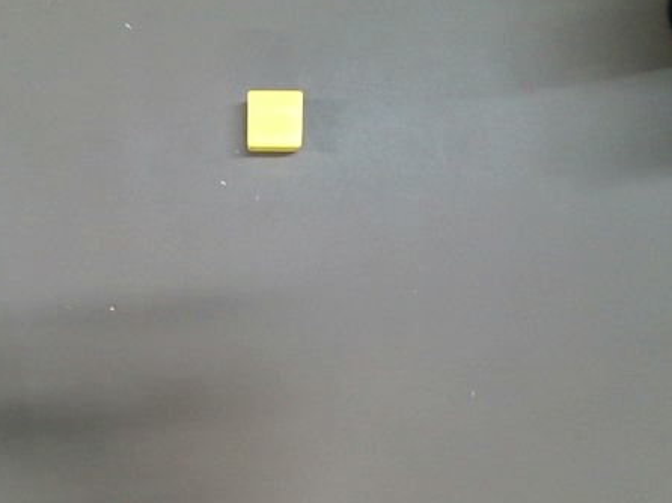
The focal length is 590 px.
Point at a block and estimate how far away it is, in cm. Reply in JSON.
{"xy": [274, 122], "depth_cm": 52.5}
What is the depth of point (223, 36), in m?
0.555
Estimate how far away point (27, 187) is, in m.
0.585
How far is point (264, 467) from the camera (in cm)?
63.8
